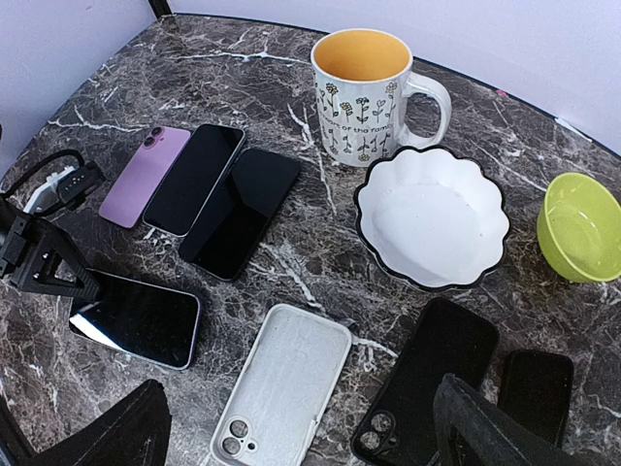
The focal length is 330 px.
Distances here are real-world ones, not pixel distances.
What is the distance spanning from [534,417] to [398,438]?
0.406ft

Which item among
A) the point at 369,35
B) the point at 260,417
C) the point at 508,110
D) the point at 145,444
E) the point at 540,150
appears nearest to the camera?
the point at 145,444

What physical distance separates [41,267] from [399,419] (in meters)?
0.346

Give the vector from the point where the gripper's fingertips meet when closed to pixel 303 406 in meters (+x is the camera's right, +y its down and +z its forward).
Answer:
(0.001, 0.089, 0.154)

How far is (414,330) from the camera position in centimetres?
25.6

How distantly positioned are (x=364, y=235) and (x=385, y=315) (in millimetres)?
74

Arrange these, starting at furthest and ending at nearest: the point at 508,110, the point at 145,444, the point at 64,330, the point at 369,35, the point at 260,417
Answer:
1. the point at 508,110
2. the point at 64,330
3. the point at 369,35
4. the point at 260,417
5. the point at 145,444

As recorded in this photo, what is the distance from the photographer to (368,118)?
0.883ft

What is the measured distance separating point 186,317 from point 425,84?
29.3 centimetres

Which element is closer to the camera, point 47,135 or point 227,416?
point 227,416

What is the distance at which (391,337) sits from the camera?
0.266m

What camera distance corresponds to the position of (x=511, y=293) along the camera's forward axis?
265 millimetres

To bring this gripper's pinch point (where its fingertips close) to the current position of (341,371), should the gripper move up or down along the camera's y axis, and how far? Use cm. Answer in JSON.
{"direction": "down", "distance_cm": 5.9}

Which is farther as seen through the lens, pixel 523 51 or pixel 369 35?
pixel 523 51

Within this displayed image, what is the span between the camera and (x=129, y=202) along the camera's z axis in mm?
356

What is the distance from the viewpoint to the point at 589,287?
0.251m

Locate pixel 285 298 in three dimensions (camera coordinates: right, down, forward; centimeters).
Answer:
(-1.4, 5.8, 29.3)

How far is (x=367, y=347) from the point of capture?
265mm

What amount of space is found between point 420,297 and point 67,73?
0.748 meters

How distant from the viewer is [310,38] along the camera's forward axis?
0.462 meters

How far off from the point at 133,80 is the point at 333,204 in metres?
0.431

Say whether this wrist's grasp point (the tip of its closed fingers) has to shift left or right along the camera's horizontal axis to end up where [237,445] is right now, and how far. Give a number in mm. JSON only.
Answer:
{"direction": "left", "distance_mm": 55}

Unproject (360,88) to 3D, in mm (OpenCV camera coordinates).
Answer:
(46, -113, 239)

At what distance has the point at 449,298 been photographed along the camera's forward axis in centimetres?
27.2

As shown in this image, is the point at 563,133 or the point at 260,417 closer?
the point at 260,417

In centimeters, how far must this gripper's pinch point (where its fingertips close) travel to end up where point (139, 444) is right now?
5.2

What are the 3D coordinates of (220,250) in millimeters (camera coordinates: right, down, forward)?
(-77, 16, 312)
